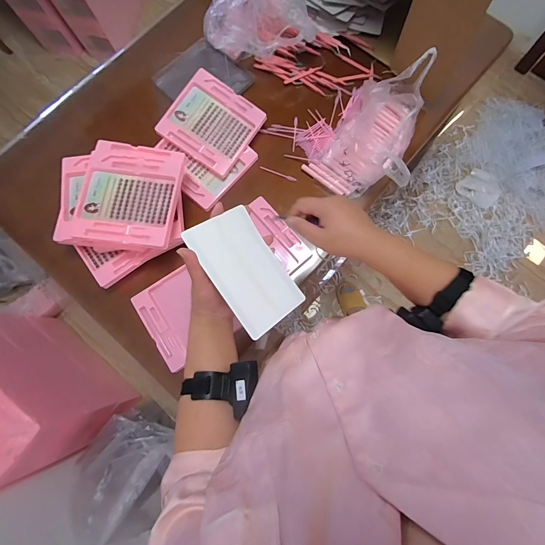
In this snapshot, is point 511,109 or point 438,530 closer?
point 438,530

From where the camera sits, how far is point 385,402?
0.898 feet

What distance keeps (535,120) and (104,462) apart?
8.228ft

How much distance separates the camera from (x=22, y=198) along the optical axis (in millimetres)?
846

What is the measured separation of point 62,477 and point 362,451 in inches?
47.75

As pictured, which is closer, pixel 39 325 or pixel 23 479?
pixel 23 479

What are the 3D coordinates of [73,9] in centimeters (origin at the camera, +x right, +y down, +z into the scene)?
(-102.7, -137.1, 169.0)

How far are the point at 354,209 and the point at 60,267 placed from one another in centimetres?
72.7

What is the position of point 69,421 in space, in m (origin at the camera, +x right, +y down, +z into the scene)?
(-0.673, 0.495, 1.104)

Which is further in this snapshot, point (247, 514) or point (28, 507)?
point (28, 507)

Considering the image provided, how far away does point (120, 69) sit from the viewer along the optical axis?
34.20 inches

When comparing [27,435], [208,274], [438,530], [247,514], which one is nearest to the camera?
[438,530]

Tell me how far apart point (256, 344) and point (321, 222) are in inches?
41.35

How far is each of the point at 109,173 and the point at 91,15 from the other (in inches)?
63.14

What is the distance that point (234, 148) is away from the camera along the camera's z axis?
769mm

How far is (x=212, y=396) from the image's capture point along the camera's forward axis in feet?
1.386

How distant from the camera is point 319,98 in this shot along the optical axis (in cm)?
81.0

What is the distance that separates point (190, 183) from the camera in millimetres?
760

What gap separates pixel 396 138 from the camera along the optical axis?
2.409 feet

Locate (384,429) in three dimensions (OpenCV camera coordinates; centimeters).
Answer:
(9.3, 12.9, 25.4)

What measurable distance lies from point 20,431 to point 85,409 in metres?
0.269

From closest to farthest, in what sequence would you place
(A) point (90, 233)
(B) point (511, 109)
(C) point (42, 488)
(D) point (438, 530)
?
(D) point (438, 530) < (A) point (90, 233) < (C) point (42, 488) < (B) point (511, 109)

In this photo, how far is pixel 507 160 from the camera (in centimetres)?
157.5
